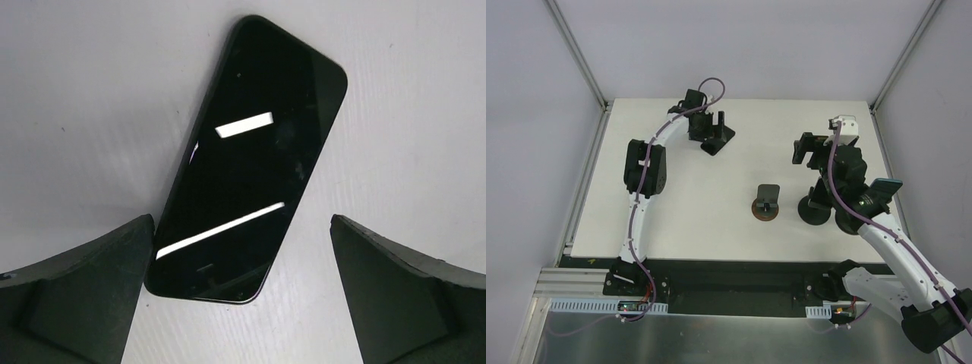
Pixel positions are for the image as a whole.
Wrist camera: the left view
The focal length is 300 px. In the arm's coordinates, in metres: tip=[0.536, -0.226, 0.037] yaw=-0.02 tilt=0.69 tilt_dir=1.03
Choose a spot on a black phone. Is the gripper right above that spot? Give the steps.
Black phone: pixel (247, 162)
Spot straight below the gripper: (234, 214)
Error right in the picture ≈ 0.006 m
Error up in the picture ≈ 0.027 m
Picture right, in the arm's axes = (cos(yaw), sin(yaw)) = (cos(-0.02), sin(-0.02)) = (1.000, -0.020)
Picture up, in the arm's axes = (-sin(yaw), cos(yaw)) = (0.020, 1.000)
Move = error right · picture right + error up · picture up = 0.006 · (1.000, -0.020) + 0.027 · (0.020, 1.000) = (0.007, 0.027) m
Target = tip + move = (0.536, -0.226) + (0.007, 0.027) = (0.543, -0.199) m
Length of the move = √(0.007² + 0.027²) = 0.028 m
Lined up (within 0.02 m)? 0.028 ≥ 0.02, so no
